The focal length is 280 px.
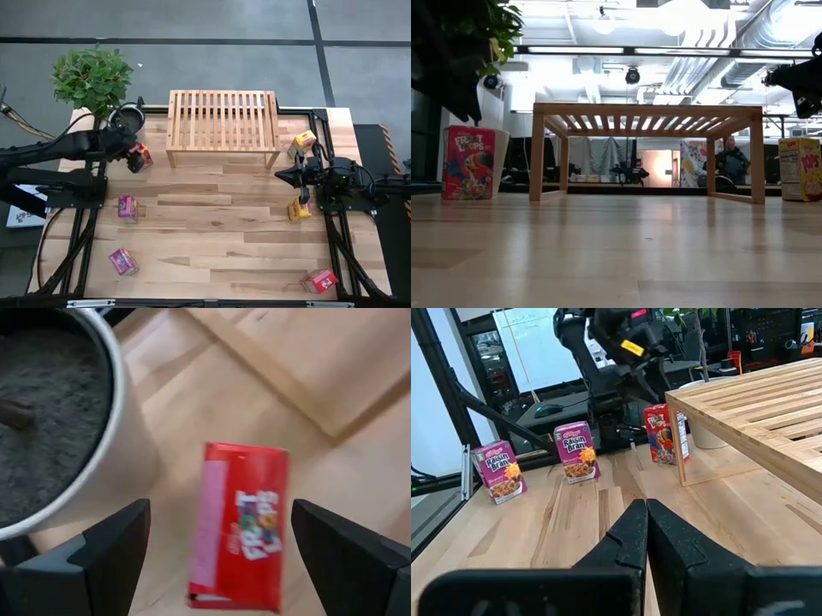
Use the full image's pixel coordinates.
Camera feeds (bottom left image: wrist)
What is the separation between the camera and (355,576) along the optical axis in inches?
2.77

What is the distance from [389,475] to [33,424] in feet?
0.855

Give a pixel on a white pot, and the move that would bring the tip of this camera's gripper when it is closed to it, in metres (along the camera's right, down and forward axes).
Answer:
[18, 419], offset (-0.095, -0.040, 0.016)

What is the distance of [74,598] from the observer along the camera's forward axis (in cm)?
5.3

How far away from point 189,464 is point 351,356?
0.605 feet

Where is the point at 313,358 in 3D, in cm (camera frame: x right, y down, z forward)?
(10.3, -9.9, 26.7)

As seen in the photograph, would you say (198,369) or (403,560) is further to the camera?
(198,369)

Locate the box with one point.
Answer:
[241, 526]

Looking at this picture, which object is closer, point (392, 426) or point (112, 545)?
point (112, 545)

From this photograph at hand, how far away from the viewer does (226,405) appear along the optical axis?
0.262 metres

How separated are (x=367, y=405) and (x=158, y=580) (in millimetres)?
240

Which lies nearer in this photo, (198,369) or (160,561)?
(160,561)

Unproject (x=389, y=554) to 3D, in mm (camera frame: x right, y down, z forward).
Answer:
(43, 21, 65)

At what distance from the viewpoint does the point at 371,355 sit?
0.861ft

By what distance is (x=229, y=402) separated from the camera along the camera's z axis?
26.3 centimetres

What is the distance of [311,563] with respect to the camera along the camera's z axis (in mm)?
93

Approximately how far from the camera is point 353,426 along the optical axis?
9.77 inches

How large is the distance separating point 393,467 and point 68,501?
0.816ft

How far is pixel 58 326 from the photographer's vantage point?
0.137 metres
